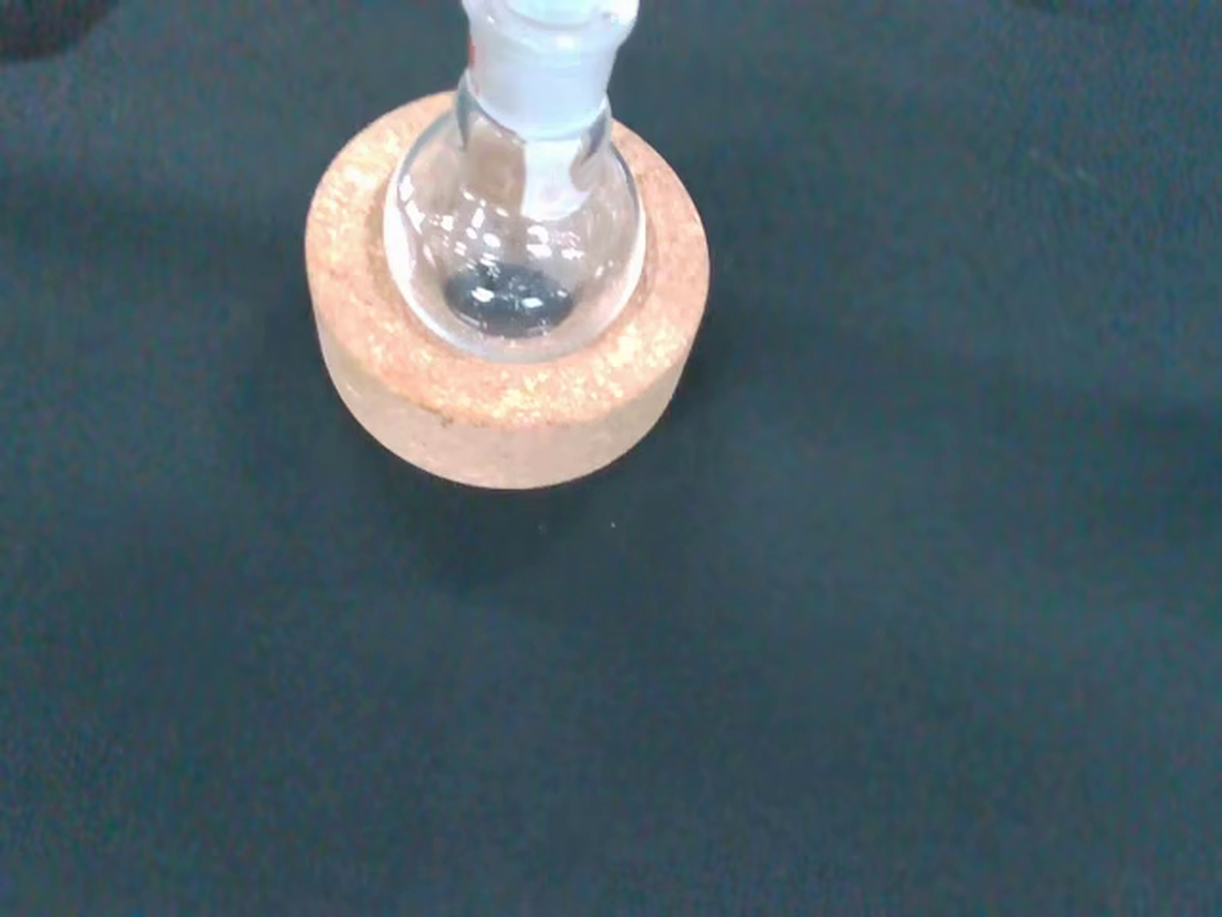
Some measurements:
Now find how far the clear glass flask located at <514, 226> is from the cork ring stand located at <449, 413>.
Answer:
3.5 centimetres.
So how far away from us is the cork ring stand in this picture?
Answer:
21.1 centimetres.
